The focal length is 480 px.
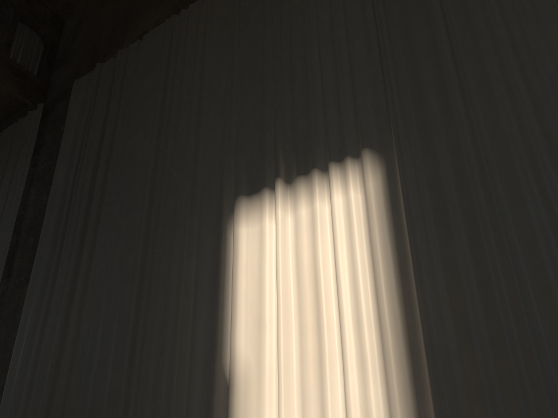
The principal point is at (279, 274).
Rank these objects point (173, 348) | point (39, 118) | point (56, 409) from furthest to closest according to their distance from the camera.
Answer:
point (39, 118)
point (56, 409)
point (173, 348)

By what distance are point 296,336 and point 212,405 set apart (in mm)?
1098

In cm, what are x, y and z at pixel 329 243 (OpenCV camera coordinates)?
(51, -30, 479)

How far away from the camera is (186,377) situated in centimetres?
520

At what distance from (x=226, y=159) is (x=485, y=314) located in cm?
366

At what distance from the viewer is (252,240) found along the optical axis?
5.33m

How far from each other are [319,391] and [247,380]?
80 cm

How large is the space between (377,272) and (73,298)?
4.65m

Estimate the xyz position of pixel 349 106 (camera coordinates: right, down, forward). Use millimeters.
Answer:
(768, -1830, 5250)

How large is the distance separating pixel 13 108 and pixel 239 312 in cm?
921

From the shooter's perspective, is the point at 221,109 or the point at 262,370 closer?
the point at 262,370

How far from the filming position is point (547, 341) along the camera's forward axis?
341 cm

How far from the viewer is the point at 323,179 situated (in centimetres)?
511

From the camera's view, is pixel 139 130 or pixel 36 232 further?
pixel 36 232

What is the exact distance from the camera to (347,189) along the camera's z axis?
4.82 meters

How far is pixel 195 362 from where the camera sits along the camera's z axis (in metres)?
5.07

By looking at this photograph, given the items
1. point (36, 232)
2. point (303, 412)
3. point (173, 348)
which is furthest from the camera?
point (36, 232)

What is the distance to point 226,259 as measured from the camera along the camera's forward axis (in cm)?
544

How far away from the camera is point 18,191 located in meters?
9.08

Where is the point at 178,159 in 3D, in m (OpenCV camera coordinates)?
(-1.39, -1.58, 6.62)

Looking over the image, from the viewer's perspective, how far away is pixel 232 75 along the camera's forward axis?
21.7 feet

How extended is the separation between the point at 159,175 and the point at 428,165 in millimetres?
3780

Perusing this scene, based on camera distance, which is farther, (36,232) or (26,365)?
(36,232)
